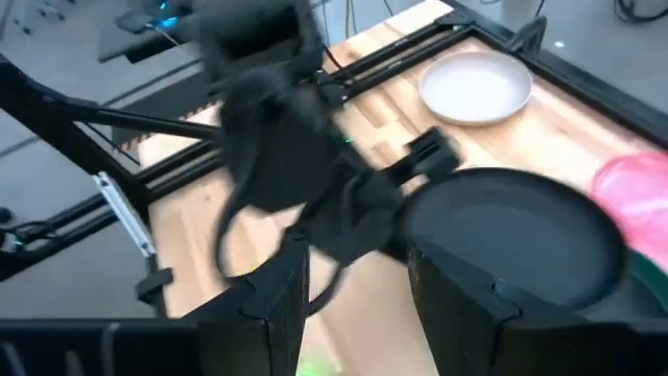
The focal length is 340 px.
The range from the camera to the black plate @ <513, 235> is 13 in.
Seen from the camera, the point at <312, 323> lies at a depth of 18 in.
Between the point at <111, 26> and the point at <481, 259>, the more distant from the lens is the point at <111, 26>.
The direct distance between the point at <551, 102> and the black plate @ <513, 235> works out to 15 in.
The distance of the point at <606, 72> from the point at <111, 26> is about 84 in.
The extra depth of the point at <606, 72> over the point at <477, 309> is 63 in.
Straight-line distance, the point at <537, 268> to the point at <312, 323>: 11 in.
